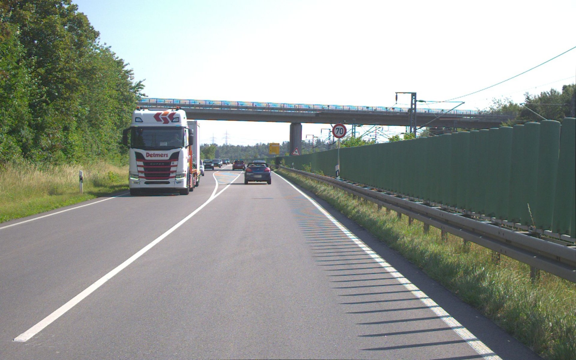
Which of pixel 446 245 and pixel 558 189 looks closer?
pixel 558 189

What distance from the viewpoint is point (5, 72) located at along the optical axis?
40159mm

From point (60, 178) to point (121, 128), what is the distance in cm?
3738

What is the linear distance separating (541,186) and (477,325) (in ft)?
9.69

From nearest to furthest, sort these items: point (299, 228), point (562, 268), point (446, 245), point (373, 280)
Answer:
point (562, 268) → point (373, 280) → point (446, 245) → point (299, 228)

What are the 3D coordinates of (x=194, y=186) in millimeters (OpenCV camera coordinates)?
(-3978, 425, 44846)

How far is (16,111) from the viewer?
3977cm

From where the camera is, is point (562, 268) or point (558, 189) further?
point (558, 189)

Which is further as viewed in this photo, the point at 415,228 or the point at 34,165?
the point at 34,165

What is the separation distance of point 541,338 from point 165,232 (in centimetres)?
1359

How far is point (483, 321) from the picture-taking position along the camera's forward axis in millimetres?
9773

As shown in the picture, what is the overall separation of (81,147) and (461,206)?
139ft

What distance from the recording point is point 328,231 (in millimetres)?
21608

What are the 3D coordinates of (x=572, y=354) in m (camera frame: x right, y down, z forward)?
(2.12, 1.31, 7.60)

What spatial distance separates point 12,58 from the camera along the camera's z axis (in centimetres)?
4105

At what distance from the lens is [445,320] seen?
9801mm

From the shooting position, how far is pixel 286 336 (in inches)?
346

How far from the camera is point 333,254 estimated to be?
16493mm

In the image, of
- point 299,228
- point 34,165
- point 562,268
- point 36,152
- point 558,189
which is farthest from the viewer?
point 36,152

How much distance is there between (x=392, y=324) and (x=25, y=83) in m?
33.1

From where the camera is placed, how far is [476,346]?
8.34 m

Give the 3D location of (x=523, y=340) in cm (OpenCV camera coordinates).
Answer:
(202, 139, 874)

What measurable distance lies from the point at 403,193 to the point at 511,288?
516 inches
